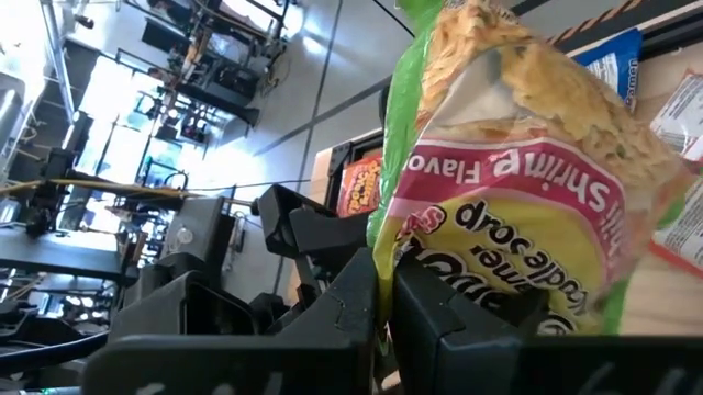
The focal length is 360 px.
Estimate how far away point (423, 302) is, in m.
0.072
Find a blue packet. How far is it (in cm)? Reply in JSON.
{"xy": [611, 60], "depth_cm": 30.6}
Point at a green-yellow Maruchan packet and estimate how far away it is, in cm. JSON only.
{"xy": [531, 181], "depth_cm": 9.7}
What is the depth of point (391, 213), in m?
0.097
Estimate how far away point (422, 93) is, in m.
0.110
